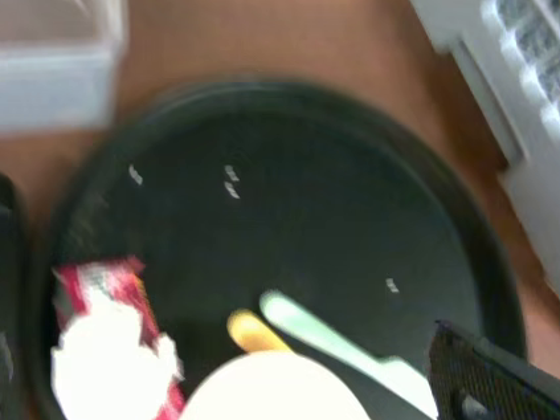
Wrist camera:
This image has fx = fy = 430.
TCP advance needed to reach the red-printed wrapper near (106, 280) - 15.8 centimetres
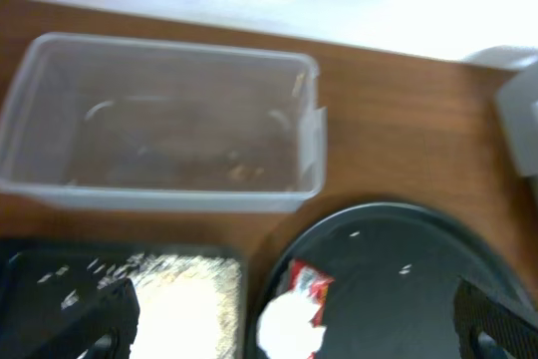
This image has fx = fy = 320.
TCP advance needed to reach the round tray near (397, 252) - 26.8 centimetres
